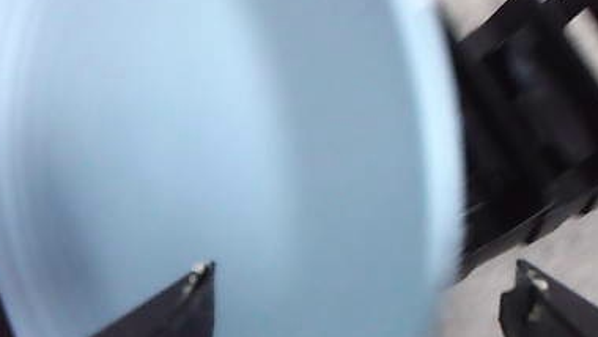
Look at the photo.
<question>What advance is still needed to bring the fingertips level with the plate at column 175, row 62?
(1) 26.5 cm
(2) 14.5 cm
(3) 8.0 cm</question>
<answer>(3) 8.0 cm</answer>
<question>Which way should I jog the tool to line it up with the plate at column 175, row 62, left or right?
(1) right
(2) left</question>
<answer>(2) left</answer>
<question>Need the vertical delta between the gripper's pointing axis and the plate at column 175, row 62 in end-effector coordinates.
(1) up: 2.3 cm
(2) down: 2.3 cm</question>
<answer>(1) up: 2.3 cm</answer>
